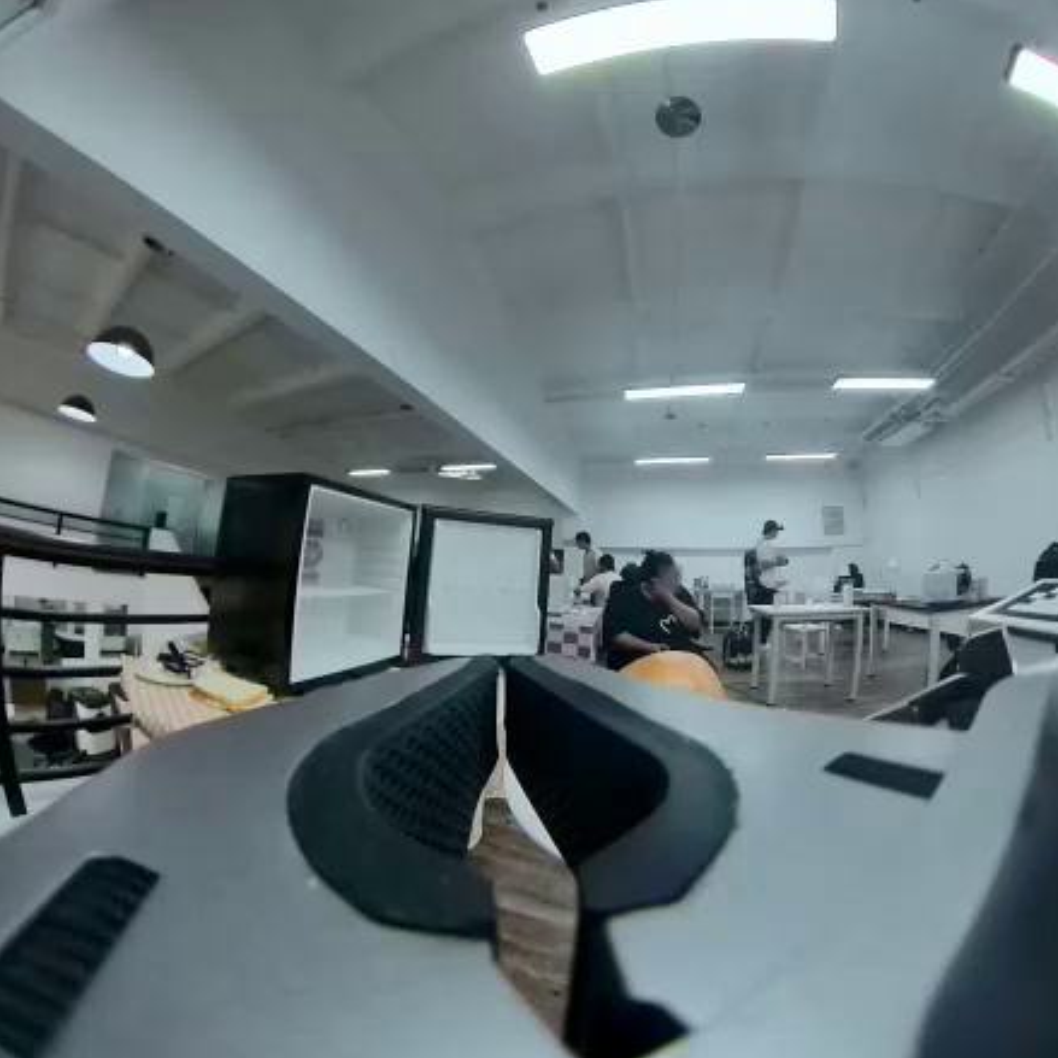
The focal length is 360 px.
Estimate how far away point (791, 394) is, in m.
4.277
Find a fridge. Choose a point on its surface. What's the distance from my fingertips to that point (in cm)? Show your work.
Where the fingertips would meet: at (523, 645), depth ≈ 11.0 cm
Fridge: at (483, 567), depth ≈ 108.6 cm
Forward = object depth - fingertip depth = 108.6 - 11.0 = 97.6 cm
Right of the fingertips ≈ -5.4 cm
Down from the fingertips ≈ 21.9 cm
Straight-line distance = √(forward² + right² + down²) = √(97.6² + (-5.4)² + 21.9²) = 100.2 cm
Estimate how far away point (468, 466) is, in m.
5.480
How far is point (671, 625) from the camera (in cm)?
190.1
